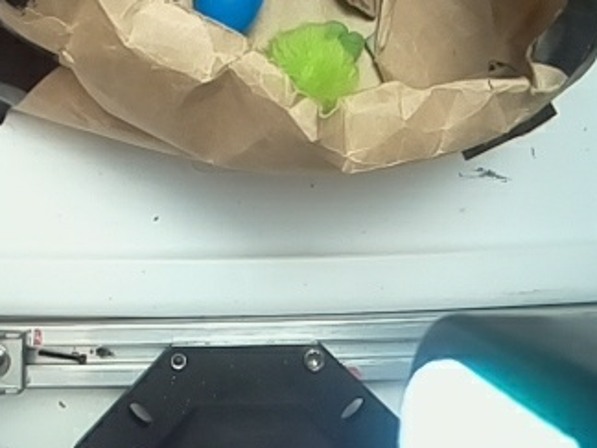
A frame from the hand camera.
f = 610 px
In terms of distance from the camera, by what margin does the spot at pixel (430,67) exceed the spot at pixel (30,146)?
(A) 80 millimetres
(B) 47 millimetres
Answer:
(B) 47 millimetres
Depth reading at the spot at pixel (387,212)?
(A) 1243 millimetres
(B) 300 millimetres
(C) 774 millimetres
(D) 482 millimetres
Answer:
(B) 300 millimetres
How far does the camera sit from the spot at pixel (314,41)?
(A) 279 millimetres
(B) 152 millimetres
(C) 82 millimetres
Answer:
(A) 279 millimetres
Distance of the spot at pixel (400,205) from the lens?
(A) 542 millimetres
(B) 93 millimetres
(C) 168 millimetres
(D) 301 millimetres
Answer:
(D) 301 millimetres
What's the as-the-crow-flies distance from the spot at pixel (28,135) to the spot at pixel (234,214)?
(A) 220 millimetres
(B) 466 millimetres
(C) 49 millimetres
(D) 104 millimetres
Answer:
(D) 104 millimetres
